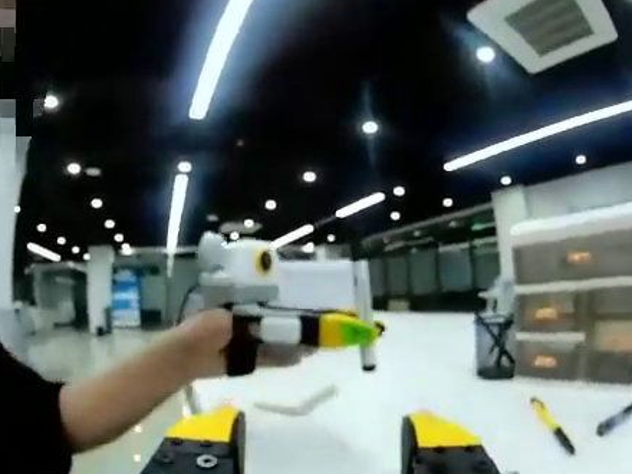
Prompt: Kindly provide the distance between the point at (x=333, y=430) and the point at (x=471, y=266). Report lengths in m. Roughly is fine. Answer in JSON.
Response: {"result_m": 5.27}

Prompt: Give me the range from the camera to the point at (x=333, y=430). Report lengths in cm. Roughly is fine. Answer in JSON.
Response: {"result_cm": 30}

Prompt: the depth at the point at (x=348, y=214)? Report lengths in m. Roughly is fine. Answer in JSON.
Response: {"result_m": 5.59}

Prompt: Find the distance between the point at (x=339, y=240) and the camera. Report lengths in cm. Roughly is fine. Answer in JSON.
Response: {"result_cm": 566}

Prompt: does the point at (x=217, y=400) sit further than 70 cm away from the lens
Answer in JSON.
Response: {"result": false}

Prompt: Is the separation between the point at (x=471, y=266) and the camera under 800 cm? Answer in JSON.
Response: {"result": true}

